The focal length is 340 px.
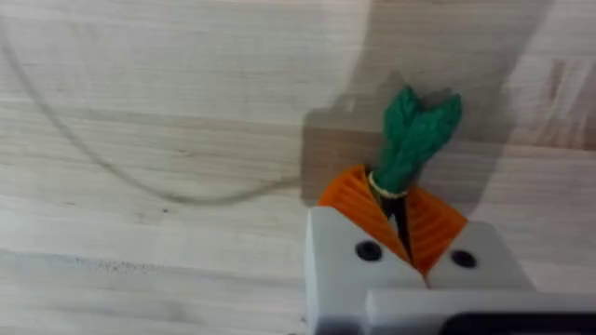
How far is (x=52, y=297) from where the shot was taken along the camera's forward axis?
12.55 inches

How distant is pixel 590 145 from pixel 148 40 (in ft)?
0.754

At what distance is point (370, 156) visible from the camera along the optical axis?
0.191 meters

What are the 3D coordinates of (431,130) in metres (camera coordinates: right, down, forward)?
(0.069, -0.020, 0.173)

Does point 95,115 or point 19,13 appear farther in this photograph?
point 95,115

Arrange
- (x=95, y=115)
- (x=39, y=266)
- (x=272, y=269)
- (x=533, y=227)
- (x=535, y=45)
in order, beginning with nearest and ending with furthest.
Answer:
(x=535, y=45), (x=95, y=115), (x=533, y=227), (x=272, y=269), (x=39, y=266)

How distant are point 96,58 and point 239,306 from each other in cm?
22.5

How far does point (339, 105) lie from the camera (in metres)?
0.175

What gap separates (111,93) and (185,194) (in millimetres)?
75

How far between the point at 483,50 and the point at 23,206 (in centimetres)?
30.5

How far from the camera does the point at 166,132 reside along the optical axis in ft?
0.637

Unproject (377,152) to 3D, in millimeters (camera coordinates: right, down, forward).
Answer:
(46, -10, 189)

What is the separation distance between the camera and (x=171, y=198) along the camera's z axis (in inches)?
8.86

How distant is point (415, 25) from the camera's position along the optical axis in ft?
0.488

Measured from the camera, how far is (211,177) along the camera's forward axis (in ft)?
0.693

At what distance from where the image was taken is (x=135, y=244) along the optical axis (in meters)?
0.258

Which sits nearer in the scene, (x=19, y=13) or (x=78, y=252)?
(x=19, y=13)

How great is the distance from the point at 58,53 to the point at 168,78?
0.184ft

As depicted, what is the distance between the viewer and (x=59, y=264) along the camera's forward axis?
0.932ft

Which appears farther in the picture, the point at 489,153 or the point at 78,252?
the point at 78,252

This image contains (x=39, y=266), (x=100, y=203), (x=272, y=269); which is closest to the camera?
(x=100, y=203)

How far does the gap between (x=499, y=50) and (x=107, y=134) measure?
0.210m

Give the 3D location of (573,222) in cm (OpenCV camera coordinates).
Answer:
(17.0, 3.2, 20.8)
